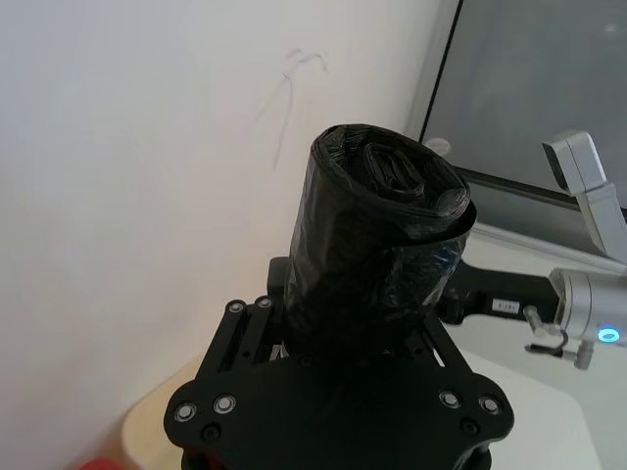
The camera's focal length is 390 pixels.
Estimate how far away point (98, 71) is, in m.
0.24
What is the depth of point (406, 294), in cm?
11.1
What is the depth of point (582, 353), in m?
0.31
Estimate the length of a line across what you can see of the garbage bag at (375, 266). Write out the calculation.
True size ≈ 7.3 cm
Endpoints: (357, 354), (403, 136)
Size in the image = sqrt((403 - 357)^2 + (354 - 136)^2) = 223 px
